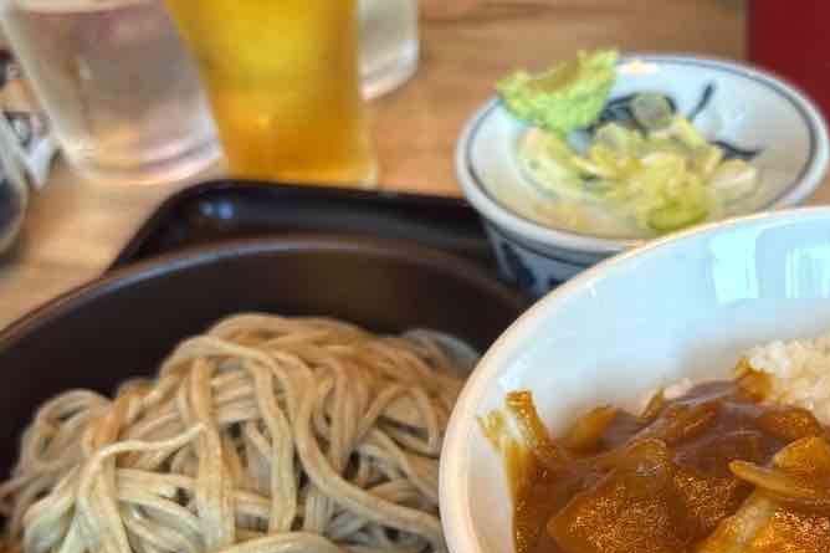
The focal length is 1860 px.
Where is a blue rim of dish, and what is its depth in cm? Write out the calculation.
Position in the image: (659, 59)
Endpoints: (470, 179), (815, 108)
Apparent size = √((815 - 470)² + (179 - 108)²) = 352 px
Physical size ≈ 9.2 cm
Depth = focal length × physical size / apparent size = 1860 × 9.2 / 352 = 48.6 cm
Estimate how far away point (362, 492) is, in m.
0.41
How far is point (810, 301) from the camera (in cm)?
40.2
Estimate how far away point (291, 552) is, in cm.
39.4
